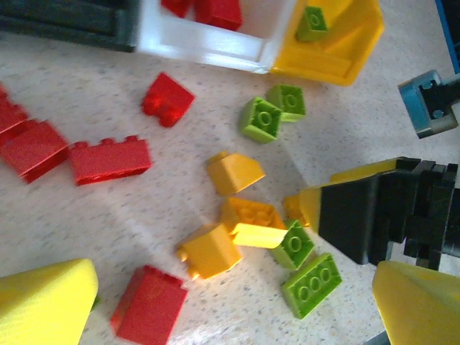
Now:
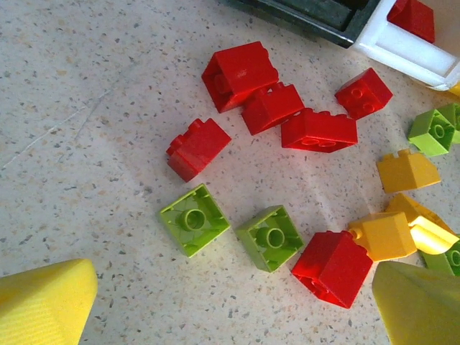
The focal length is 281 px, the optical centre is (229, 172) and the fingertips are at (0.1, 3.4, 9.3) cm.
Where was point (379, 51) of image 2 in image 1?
[172, 50]
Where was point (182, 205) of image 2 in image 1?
out of view
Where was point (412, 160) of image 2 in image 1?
[228, 163]
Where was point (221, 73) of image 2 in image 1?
out of view
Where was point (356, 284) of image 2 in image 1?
[166, 326]
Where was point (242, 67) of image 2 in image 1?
out of view
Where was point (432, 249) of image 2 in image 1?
[270, 243]
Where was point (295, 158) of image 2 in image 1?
[96, 193]
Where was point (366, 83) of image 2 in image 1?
[159, 91]
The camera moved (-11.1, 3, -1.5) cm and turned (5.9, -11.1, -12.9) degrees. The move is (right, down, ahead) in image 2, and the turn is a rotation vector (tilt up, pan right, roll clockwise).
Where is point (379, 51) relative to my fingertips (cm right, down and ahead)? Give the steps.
Same point in image 1: (172, 50)
Lens distortion: small
Corrected for the turn = (172, 50) rotated by (-5.9, 11.1, 12.9) degrees = (252, 81)
Disparity in x = 252 - 379 = -127 px
Pixels from centre = 252 - 229 = 23 px
Depth = (focal length * move right - pixels from centre * move ahead) / disparity = (281 * (-11.1) - 23 * (-1.5)) / (-127) = (-3119.1 - (-34.5)) / (-127) = -3084.6 / (-127) = 24.3 cm
Right of the camera ~ 13.1 cm
Down from the camera ~ -10.6 cm
From the fingertips = (right, down, depth) - fingertips = (13.1, -10.6, 24.3) - (0.1, 3.4, 9.3) = (13.0, -14.0, 15.0) cm
Between the fingers? no
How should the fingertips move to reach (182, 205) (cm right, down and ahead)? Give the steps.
Same point in image 1: out of view, so can't triangulate
Estimated depth ~ 17.3 cm
Right of the camera = (x - centre x) * depth / focal length = (182 - 229) * 17.3 / 281 = -2.9 cm
Down from the camera = (y - centre y) * depth / focal length = (205 - 172) * 17.3 / 281 = 2.0 cm
From the fingertips = (right, down, depth) - fingertips = (-2.9, 2.0, 17.3) - (0.1, 3.4, 9.3) = (-3.0, -1.4, 8.0) cm
Between the fingers? no
